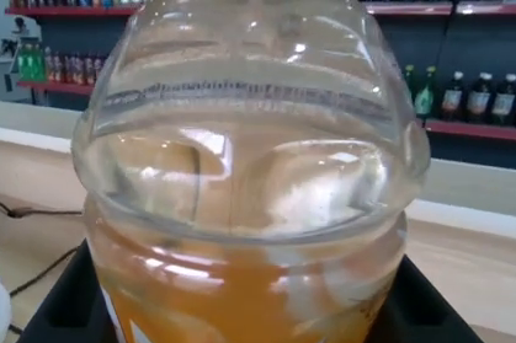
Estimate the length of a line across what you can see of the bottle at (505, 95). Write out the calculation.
Physical span ≈ 20.0 cm
Opposite edges: (500, 125), (509, 74)
Span in the image = √((509 - 500)² + (125 - 74)²) = 52 px
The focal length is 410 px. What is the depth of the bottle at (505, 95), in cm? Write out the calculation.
Distance = focal length × physical span / span in the image = 410 × 20.0 / 52 = 157.7 cm
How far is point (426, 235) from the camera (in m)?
0.412
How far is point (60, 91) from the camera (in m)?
2.450
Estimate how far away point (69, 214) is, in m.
0.682
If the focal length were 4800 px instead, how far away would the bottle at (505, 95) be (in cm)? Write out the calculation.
Distance = focal length × physical span / span in the image = 4800 × 20.0 / 52 = 1846.2 cm
